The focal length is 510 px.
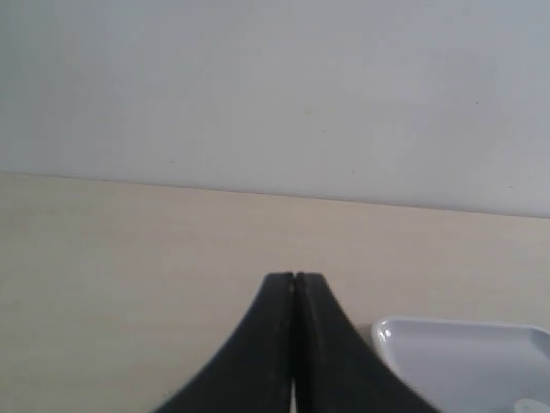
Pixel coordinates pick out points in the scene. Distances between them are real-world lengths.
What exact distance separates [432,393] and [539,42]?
501 millimetres

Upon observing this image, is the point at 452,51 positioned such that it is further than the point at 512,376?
Yes

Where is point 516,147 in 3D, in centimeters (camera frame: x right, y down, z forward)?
(35.5, -8.6, 74.1)

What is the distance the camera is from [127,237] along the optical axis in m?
0.570

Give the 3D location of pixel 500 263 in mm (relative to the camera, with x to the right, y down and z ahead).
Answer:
(280, 70, 634)

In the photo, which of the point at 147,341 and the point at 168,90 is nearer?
the point at 147,341

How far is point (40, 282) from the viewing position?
481 mm

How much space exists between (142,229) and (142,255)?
0.180 feet

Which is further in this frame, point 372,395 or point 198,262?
point 198,262

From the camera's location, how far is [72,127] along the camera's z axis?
0.653 meters

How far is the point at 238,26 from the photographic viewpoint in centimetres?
61.6

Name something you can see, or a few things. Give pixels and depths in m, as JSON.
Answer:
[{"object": "tray", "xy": [451, 326], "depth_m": 0.487}]

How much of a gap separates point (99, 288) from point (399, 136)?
0.443 meters

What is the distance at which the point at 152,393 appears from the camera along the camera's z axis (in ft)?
1.264

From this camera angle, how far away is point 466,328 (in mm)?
489

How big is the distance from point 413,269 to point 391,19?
12.33 inches

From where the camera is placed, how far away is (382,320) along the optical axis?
48.2 cm

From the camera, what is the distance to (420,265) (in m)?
0.602
